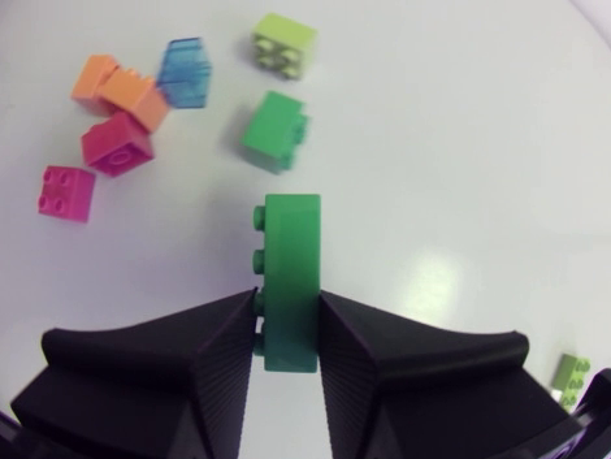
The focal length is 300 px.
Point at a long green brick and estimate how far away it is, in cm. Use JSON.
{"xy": [291, 247], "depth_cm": 10.2}
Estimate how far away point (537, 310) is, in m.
0.153
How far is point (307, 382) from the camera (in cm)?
14.6
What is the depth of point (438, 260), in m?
0.155
